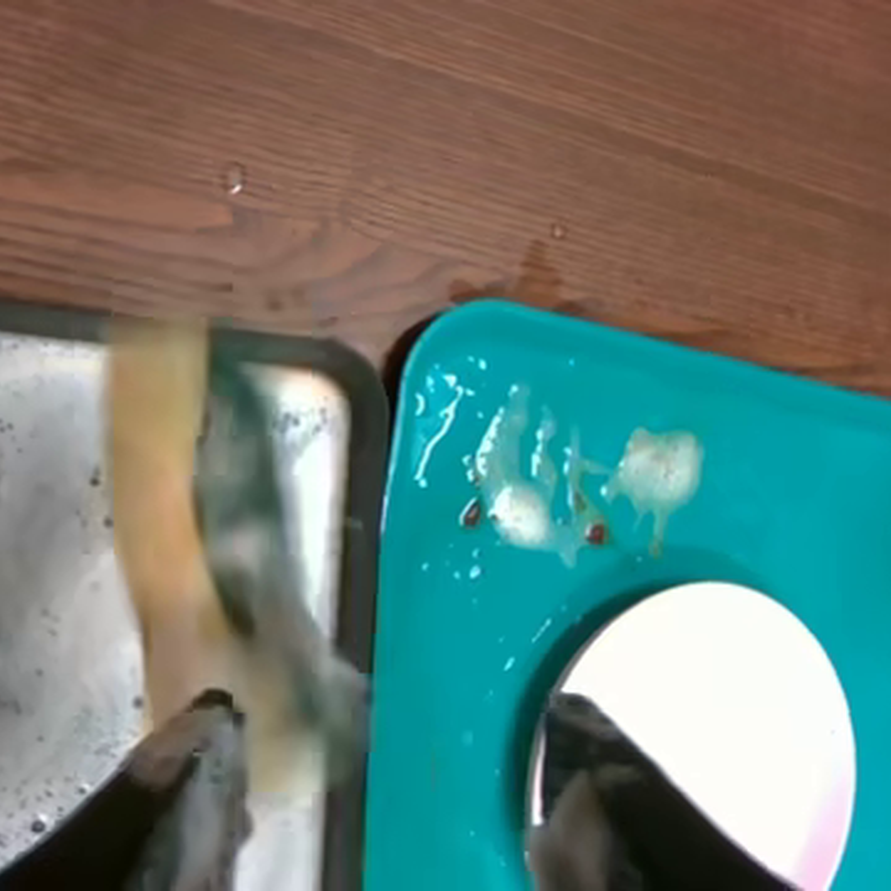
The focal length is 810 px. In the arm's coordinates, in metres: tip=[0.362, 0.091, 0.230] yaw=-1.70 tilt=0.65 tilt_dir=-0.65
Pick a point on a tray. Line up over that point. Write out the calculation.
Tray: pixel (862, 508)
Where the gripper would land: (182, 588)
Offset right in the picture ≈ 0.368 m
Offset up in the picture ≈ 0.035 m
Picture right, in the arm's axes = (cos(yaw), sin(yaw)) = (cos(-1.70), sin(-1.70)) = (-0.129, -0.992)
Picture up, in the arm's axes = (-sin(yaw), cos(yaw)) = (0.992, -0.129)
Move = offset right × picture right + offset up × picture up = 0.368 × (-0.129, -0.992) + 0.035 × (0.992, -0.129) = (-0.013, -0.370) m
New position = tip + move = (0.362, 0.091) + (-0.013, -0.370) = (0.349, -0.279) m
Distance to move = √((-0.013)² + (-0.370)²) = 0.370 m
Already lined up (within 0.02 m)? 0.370 ≥ 0.02, so no
